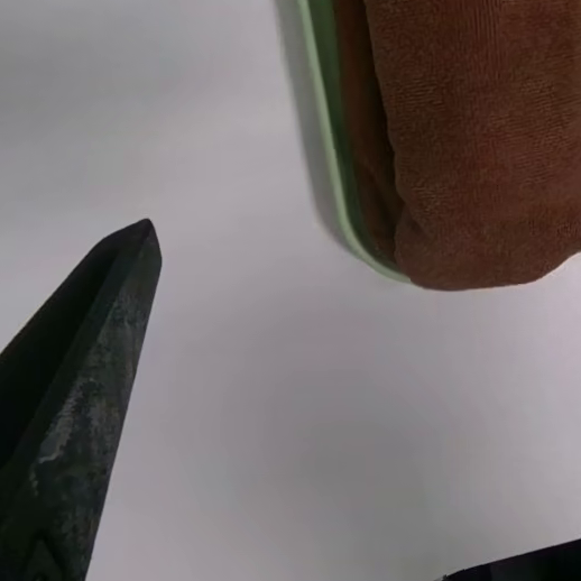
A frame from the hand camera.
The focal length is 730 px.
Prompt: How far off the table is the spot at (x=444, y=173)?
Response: Its height is 5.6 centimetres.

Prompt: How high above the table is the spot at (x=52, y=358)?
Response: Its height is 18.1 centimetres.

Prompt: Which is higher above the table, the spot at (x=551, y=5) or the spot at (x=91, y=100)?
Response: The spot at (x=551, y=5) is higher.

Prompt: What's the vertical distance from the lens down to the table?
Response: The camera is at 27.0 centimetres.

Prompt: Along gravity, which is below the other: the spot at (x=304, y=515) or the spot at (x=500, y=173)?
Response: It's the spot at (x=304, y=515).

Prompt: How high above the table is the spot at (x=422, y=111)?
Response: Its height is 5.2 centimetres.

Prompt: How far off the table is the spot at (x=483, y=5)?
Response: It's 6.1 centimetres up.

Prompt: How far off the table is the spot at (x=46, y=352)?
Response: Its height is 18.0 centimetres.

